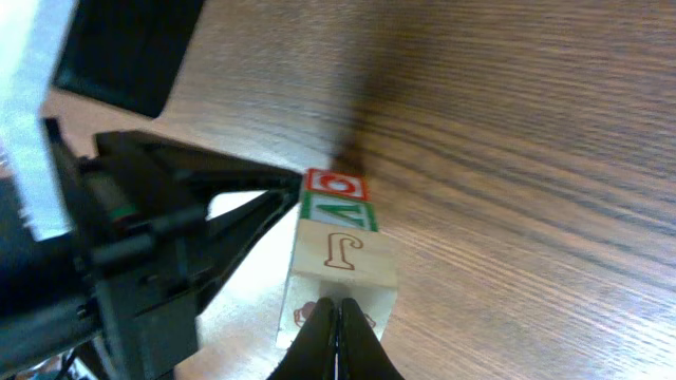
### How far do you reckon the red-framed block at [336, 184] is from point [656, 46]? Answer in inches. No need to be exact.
5 inches.

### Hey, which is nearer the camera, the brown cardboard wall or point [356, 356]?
No brown cardboard wall in this image.

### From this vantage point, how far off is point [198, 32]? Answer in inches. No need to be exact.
9 inches.

